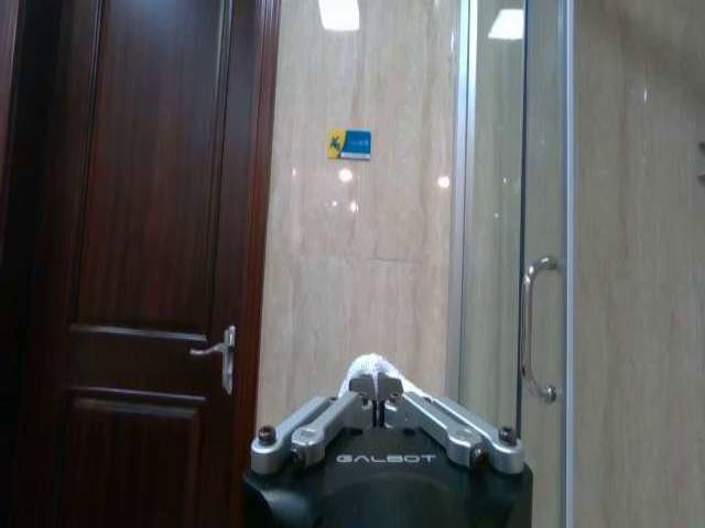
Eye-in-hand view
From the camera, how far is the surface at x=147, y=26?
Roughly 43.9 inches.
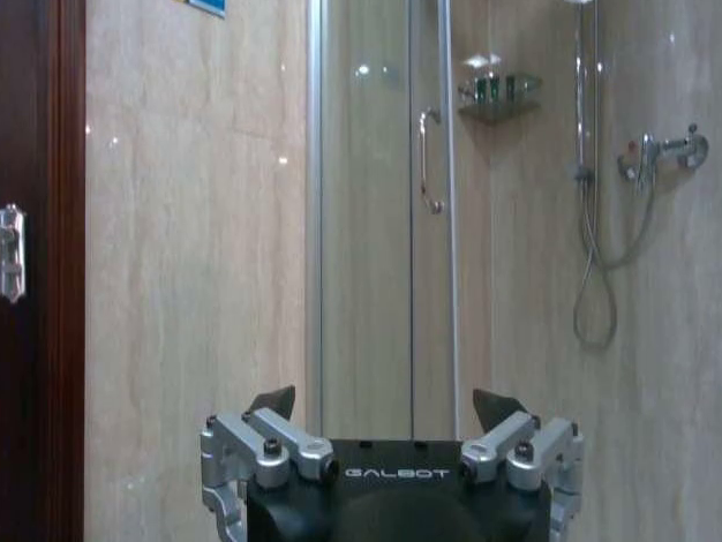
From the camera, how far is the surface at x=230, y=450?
Roughly 6.1 inches.
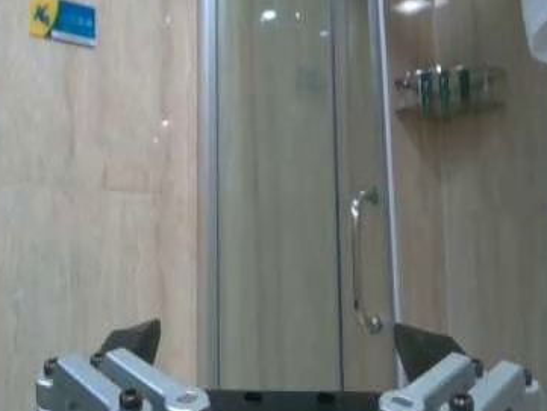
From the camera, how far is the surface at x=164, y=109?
Roughly 38.7 inches.
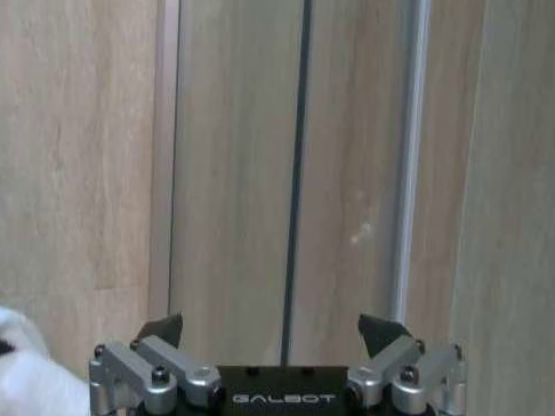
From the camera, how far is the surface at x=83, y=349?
Roughly 23.2 inches.
